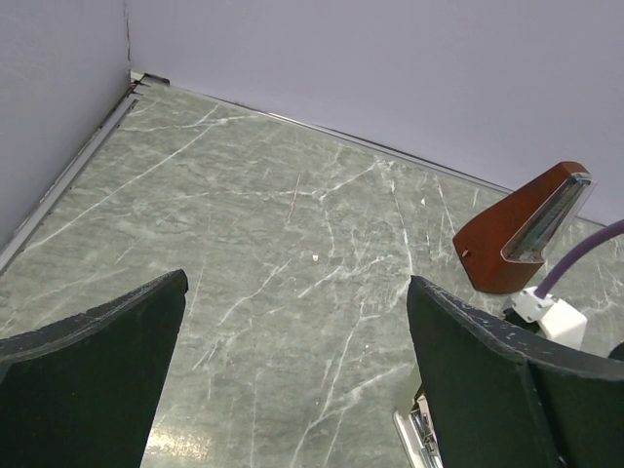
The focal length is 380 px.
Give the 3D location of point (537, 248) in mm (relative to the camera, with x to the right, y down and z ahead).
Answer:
(321, 17, 535)

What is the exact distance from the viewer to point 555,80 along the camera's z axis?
2.003 feet

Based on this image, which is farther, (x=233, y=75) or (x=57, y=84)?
(x=233, y=75)

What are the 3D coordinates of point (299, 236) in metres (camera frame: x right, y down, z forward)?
(-0.015, 0.000, 0.537)

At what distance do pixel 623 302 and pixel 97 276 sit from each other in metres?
0.820

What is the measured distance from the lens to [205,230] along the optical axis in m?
0.498

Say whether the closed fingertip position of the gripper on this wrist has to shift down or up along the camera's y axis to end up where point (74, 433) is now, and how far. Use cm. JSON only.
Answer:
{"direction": "down", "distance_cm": 2.4}

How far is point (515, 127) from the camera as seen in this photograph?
2.239 ft

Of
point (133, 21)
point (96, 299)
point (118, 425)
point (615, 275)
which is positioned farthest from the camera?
point (615, 275)

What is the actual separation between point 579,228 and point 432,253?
39.3 cm

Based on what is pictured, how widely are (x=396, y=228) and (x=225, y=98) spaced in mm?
388

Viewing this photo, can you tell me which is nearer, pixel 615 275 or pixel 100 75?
pixel 100 75

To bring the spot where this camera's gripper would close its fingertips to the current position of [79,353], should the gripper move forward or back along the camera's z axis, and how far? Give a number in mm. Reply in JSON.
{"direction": "back", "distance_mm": 68}

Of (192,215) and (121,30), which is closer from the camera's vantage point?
(192,215)

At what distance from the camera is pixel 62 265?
415mm

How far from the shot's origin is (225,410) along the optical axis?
376 millimetres

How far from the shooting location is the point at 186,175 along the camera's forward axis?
1.794 feet

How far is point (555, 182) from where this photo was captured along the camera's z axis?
0.475 meters

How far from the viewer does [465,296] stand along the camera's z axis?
56.0cm

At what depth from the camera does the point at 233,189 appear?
21.86 inches

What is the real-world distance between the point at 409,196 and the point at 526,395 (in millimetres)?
619

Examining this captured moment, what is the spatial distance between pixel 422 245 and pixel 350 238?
0.123m

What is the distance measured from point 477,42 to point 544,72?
125 millimetres

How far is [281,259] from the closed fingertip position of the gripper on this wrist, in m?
0.358

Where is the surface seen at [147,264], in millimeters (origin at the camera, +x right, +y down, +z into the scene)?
(-191, 33, 445)

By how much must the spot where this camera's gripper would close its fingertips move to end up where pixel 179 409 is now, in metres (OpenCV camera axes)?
(-0.120, 0.149, 0.216)

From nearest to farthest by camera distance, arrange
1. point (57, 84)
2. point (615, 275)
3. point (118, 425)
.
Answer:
point (118, 425) → point (57, 84) → point (615, 275)
